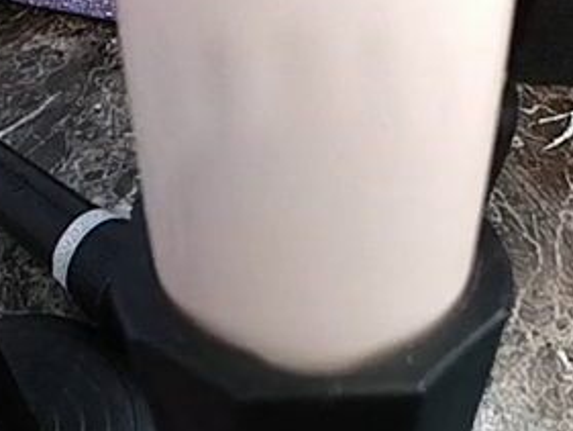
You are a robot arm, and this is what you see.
Prompt: Of the two, the surface at [294, 21] and the surface at [100, 133], which is closest to the camera?
[a] the surface at [100, 133]
[b] the surface at [294, 21]
Response: [b]

Prompt: What's the camera's distance to the surface at [47, 197]?
[a] 12.0 centimeters
[b] 28.6 centimeters
[c] 18.5 centimeters
Response: [b]

Prompt: Has the surface at [486, 90] got more than 3.8 centimeters of space between it and the camera?
[a] No
[b] Yes
Response: [b]

Prompt: Tell me the distance from the viewpoint to the surface at [502, 387].
[a] 19.7 centimeters
[b] 28.9 centimeters
Response: [b]

Prompt: How far is the surface at [427, 17] from where the picture was taken?
[a] 6.2 centimeters
[b] 4.3 centimeters
Response: [b]

Prompt: Please estimate how far the surface at [100, 133] lies from the surface at [380, 240].
[a] 33.3 centimeters
[b] 16.2 centimeters
Response: [a]

